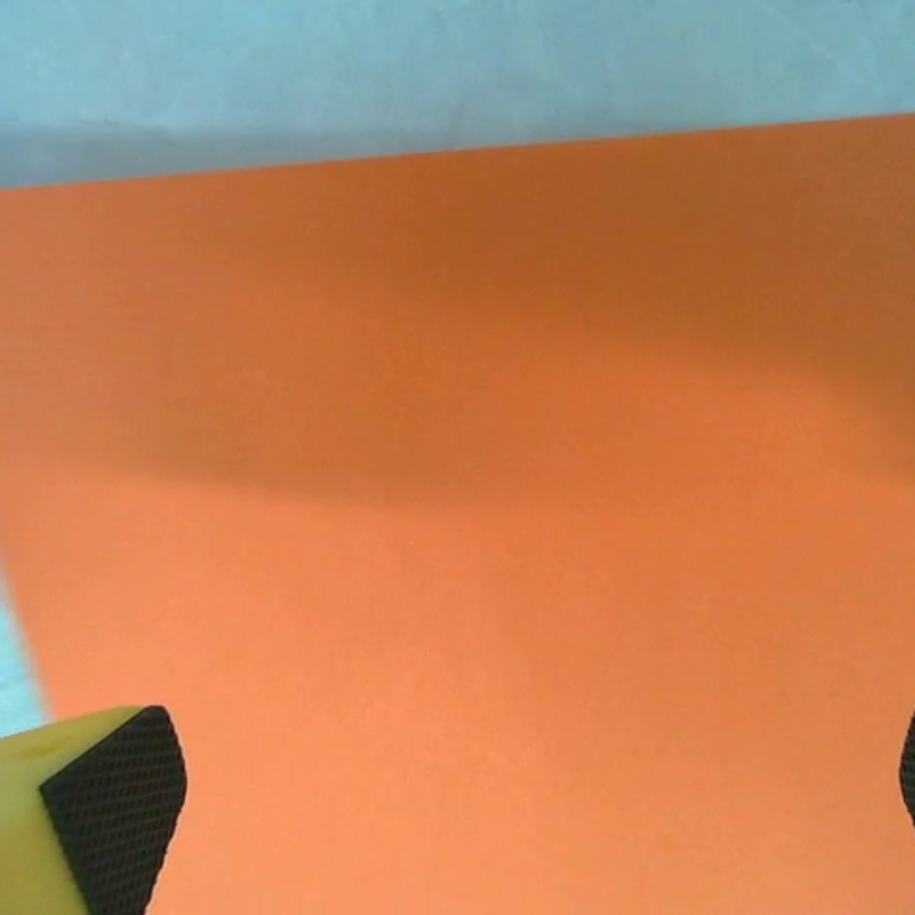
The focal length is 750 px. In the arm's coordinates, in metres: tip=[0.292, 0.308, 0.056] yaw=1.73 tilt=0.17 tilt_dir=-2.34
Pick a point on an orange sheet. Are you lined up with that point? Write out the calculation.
Orange sheet: at (540, 509)
Going straight down, the gripper lands at: (562, 581)
Gap right in the image ≈ -0.004 m
Gap up in the image ≈ 0.014 m
Image right, in the arm's axes = (cos(yaw), sin(yaw)) = (cos(1.73), sin(1.73)) = (-0.159, 0.987)
Image up, in the arm's axes = (-sin(yaw), cos(yaw)) = (-0.987, -0.159)
Move = gap right × image right + gap up × image up = -0.004 × (-0.159, 0.987) + 0.014 × (-0.987, -0.159) = (-0.013, -0.006) m
New position = tip + move = (0.292, 0.308) + (-0.013, -0.006) = (0.279, 0.302) m
Length of the move = √((-0.013)² + (-0.006)²) = 0.014 m
Lined up (within 0.02 m)? 0.014 < 0.02, so yes
